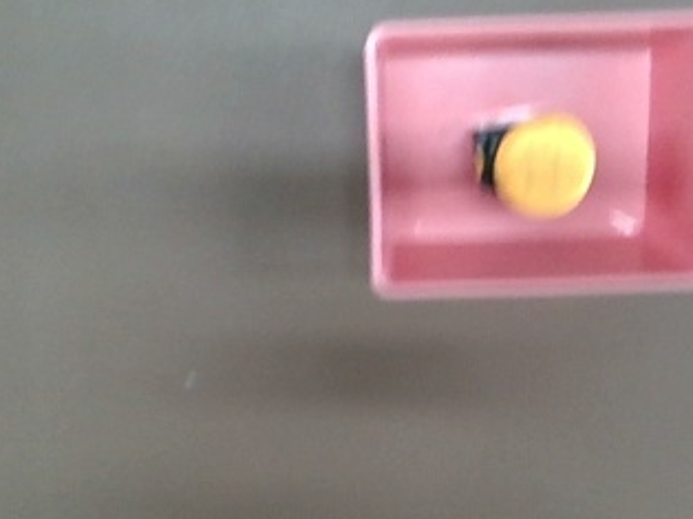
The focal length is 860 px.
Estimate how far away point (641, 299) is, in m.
0.430
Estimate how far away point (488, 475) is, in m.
0.452
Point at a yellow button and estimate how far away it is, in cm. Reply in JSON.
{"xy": [544, 166], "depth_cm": 33.1}
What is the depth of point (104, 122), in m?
0.412
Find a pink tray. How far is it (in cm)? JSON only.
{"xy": [641, 78], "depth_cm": 40.5}
